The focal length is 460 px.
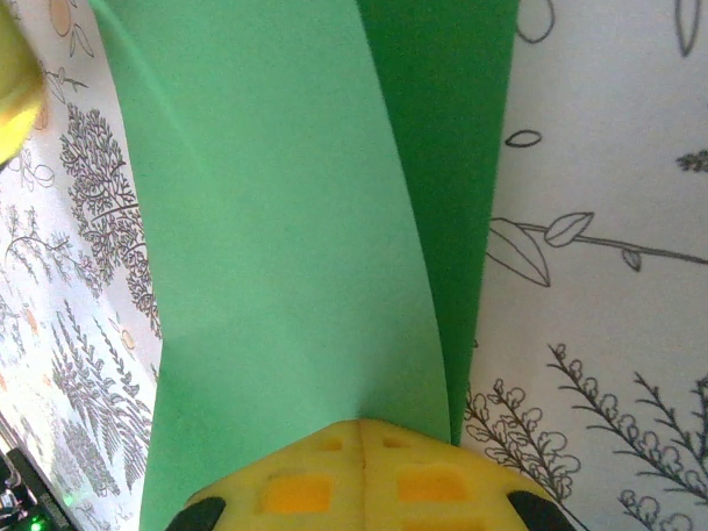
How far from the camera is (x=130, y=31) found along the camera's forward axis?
0.325ft

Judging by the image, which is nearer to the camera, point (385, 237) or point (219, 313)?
point (385, 237)

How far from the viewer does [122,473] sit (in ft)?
0.742

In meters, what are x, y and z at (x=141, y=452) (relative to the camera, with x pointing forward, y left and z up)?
(0.194, 0.091, -0.080)

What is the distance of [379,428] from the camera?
0.084 m

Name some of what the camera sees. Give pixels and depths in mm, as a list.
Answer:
- paper [278, 223]: 86 mm

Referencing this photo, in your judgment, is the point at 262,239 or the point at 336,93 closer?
the point at 336,93

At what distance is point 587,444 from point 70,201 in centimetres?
16.7

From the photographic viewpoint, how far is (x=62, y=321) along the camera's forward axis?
0.207 meters

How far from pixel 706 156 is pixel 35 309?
27.7 centimetres

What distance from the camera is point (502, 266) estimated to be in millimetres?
62

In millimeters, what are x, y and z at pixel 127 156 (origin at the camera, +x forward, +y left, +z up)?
(120, 60, 29)

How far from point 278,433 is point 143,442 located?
0.108 metres

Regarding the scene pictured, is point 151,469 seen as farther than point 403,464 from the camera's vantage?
Yes

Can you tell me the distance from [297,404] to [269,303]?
0.080ft

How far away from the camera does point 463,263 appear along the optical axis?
0.065 meters

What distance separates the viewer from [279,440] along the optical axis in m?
0.112

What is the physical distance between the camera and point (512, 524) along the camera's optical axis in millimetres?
55
